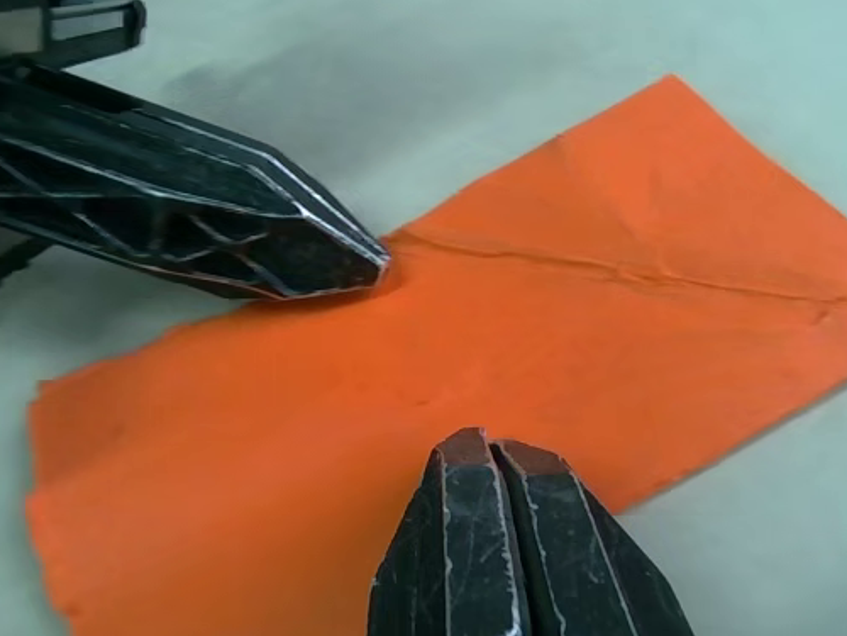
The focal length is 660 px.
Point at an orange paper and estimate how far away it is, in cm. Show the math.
Position in the image: (636, 295)
Endpoints: (54, 601), (812, 193)
Apparent size = √((812 − 54)² + (601 − 193)²) = 861 px
Real size ≈ 14.7 cm
Depth = focal length × real size ÷ apparent size = 660 × 14.7 ÷ 861 = 11.3 cm
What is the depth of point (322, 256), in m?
0.120
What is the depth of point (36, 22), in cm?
11.5
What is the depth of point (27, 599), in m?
0.109
